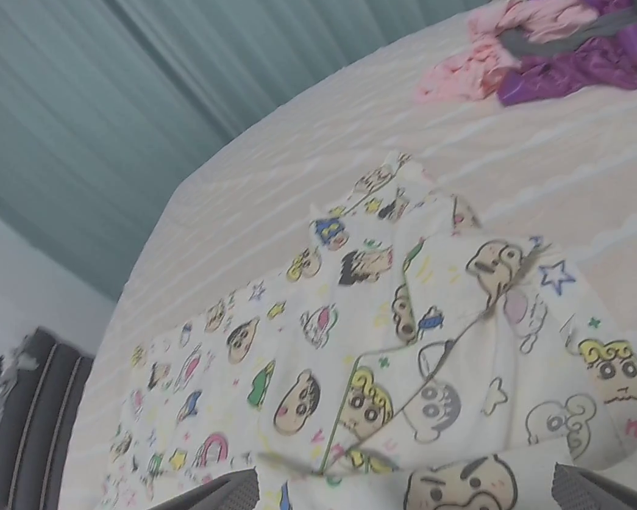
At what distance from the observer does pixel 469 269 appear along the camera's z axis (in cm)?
19.4

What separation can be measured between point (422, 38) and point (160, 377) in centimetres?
109.7

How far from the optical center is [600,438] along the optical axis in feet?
0.307

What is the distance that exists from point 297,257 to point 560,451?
0.310m

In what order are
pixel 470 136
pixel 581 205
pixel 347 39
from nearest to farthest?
pixel 581 205, pixel 470 136, pixel 347 39

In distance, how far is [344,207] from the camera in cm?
39.0

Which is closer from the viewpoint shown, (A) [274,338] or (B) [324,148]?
(A) [274,338]

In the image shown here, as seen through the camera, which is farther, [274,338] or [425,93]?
[425,93]

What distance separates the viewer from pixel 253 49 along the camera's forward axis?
4.479 feet

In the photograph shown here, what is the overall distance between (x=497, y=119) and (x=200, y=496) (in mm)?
431

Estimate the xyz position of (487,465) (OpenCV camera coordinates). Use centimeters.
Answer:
(7.4, 9.5, 10.9)

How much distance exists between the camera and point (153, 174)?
1.763 meters

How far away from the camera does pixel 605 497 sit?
4.0cm

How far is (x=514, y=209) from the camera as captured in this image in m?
0.235

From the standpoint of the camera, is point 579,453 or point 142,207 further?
point 142,207

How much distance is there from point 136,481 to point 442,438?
0.356 meters

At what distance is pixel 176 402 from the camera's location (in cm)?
35.1

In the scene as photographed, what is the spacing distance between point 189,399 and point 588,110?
1.810 ft

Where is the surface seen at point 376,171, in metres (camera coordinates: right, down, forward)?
(0.071, -0.109, 0.404)

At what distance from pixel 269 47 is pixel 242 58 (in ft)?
0.412

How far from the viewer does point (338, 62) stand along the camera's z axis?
4.598ft

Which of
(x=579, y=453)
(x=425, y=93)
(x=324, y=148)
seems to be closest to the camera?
(x=579, y=453)

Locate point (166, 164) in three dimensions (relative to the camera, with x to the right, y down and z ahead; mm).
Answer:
(-844, -508, 1728)
